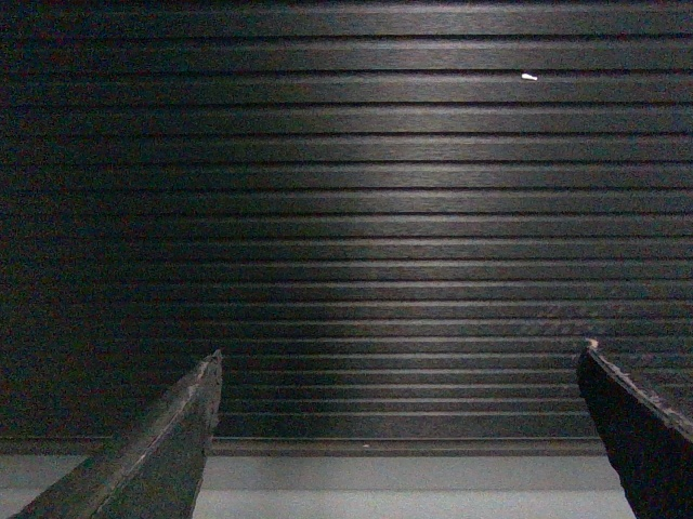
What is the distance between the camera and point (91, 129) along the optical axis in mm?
332

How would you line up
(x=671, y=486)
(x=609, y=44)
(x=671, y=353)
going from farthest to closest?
(x=671, y=353) > (x=609, y=44) > (x=671, y=486)

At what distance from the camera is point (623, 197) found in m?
0.363

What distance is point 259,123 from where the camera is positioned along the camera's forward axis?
331 millimetres

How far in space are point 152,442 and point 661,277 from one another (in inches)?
17.91

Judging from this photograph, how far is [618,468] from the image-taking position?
8.3cm

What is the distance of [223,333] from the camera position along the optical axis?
0.430m

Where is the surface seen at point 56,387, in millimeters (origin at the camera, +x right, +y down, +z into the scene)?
(-299, 120, 432)

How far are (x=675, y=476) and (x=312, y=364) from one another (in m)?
0.403

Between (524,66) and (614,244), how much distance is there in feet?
0.593

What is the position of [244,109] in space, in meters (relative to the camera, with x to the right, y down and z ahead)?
(-0.084, -0.121, 0.329)

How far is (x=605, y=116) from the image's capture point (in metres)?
0.328

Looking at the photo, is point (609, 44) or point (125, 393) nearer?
point (609, 44)

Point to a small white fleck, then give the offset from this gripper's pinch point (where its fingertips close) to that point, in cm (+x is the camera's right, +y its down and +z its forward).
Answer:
[528,77], offset (11.9, -16.3, 21.7)

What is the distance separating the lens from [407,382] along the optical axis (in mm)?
470

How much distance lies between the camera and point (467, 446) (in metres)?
0.504

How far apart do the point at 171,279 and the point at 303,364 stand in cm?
15.7

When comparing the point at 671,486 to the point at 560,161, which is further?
the point at 560,161
